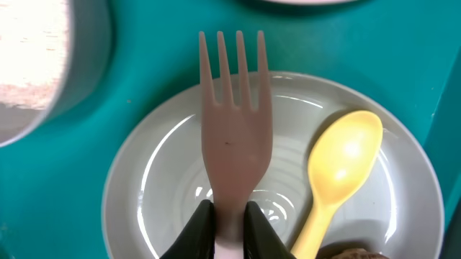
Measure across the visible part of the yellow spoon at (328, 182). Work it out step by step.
Physical size ≈ 2.9 cm
Edges: (307, 172), (352, 194)
Size in the image = √((352 − 307)² + (194 − 172)²) = 50 px
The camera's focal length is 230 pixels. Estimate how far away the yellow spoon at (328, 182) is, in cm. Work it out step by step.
Distance = focal length × physical size ÷ size in the image = 230 × 2.9 ÷ 50 = 13.3 cm
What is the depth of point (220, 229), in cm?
8.9
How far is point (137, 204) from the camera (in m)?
0.150
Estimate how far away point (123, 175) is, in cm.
13.8
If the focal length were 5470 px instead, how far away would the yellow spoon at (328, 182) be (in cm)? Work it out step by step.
Distance = focal length × physical size ÷ size in the image = 5470 × 2.9 ÷ 50 = 317.3 cm
